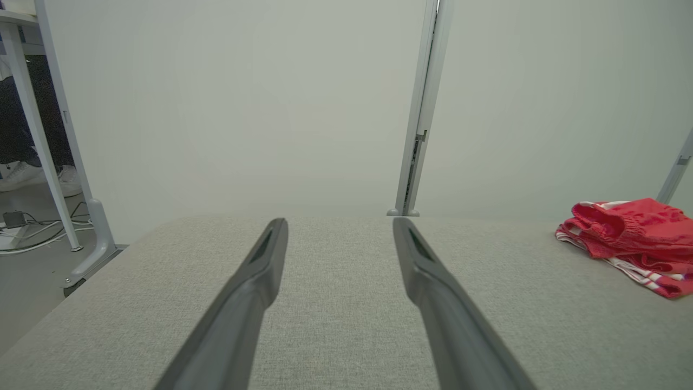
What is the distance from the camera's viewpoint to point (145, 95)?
0.708 metres

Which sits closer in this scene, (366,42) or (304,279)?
(304,279)

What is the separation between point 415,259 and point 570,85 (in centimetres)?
102.8

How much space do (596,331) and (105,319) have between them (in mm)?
518

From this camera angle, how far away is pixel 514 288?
32.5cm

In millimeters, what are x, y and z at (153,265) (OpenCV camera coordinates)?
(-258, 79, 351)

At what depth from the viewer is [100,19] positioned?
0.624 meters

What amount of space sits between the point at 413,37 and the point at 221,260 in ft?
2.357

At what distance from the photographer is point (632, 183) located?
0.922 m

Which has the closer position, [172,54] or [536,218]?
[172,54]

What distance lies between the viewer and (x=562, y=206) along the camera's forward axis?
943 millimetres

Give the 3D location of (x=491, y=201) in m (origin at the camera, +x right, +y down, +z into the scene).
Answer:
(0.510, -0.017, 0.914)

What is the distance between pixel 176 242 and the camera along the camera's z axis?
1.332ft

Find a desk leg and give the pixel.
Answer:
(38,132)

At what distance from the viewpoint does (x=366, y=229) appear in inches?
18.14

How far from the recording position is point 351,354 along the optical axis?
0.773 feet

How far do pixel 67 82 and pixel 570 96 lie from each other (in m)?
1.445

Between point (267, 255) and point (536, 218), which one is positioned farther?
point (536, 218)
